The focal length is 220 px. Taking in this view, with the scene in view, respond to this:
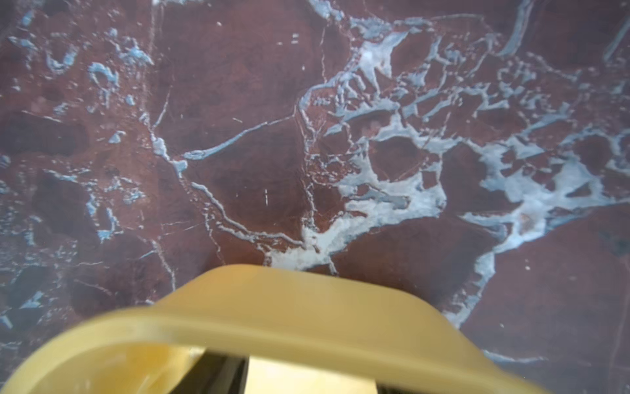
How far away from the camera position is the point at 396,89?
10.5cm

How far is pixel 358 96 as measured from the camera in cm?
10.6

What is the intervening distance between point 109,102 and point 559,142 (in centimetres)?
22.1

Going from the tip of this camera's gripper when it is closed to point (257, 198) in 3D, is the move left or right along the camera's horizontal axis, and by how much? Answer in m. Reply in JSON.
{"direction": "left", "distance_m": 0.027}

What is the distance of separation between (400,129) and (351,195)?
0.04 m

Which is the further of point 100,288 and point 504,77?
point 100,288

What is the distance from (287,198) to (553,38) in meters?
0.14

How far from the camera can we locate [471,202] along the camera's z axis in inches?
4.17

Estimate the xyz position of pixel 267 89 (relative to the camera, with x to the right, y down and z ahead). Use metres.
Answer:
(-0.021, -0.048, 0.109)

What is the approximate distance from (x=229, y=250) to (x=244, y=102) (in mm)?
71

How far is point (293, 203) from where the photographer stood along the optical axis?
0.11 meters

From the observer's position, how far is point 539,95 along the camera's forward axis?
101mm

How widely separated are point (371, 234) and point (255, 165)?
0.217 ft

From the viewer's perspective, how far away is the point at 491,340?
11.0cm

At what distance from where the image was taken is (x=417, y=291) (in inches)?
4.36

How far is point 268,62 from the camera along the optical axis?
10.8cm

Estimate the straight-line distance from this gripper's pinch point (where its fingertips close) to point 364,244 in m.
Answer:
0.04

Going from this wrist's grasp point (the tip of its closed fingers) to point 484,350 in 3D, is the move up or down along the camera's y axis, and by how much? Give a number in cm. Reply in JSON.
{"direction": "down", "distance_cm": 2.3}

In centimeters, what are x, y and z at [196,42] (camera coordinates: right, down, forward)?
(-5.6, -7.0, 11.0)

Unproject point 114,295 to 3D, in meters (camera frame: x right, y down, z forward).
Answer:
(-0.109, 0.053, 0.123)

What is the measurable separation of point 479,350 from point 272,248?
0.11m

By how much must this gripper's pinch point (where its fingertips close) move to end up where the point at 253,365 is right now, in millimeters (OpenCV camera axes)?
(-30, 34, 21)

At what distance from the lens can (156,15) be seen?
0.11 m
